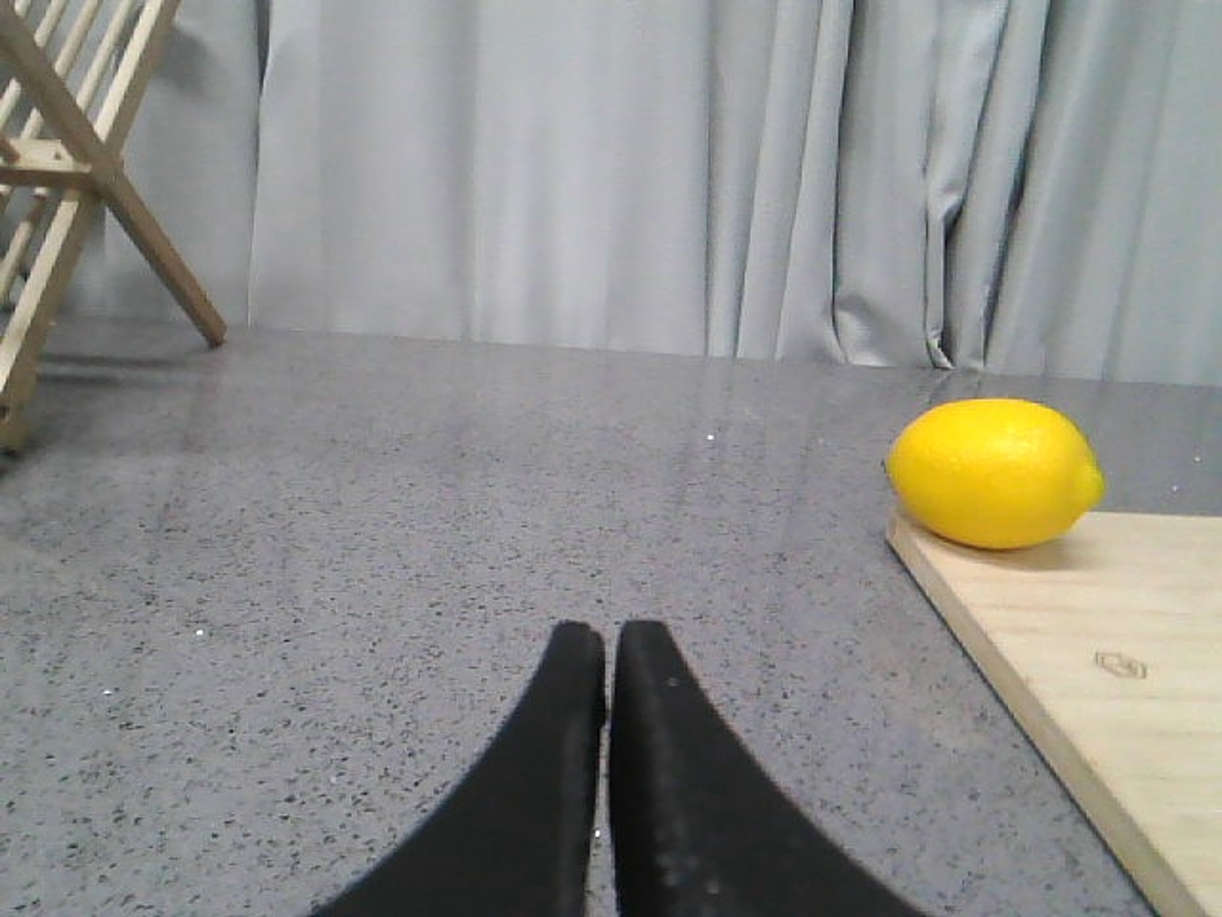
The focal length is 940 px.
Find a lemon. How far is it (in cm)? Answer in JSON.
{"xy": [995, 472], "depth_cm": 39.5}
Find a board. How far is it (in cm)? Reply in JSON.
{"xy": [1093, 629], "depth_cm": 36.6}
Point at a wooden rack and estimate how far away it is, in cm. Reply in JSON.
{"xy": [52, 106], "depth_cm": 48.6}
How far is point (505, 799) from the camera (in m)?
0.075
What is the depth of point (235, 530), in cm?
44.1
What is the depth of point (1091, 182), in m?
0.767
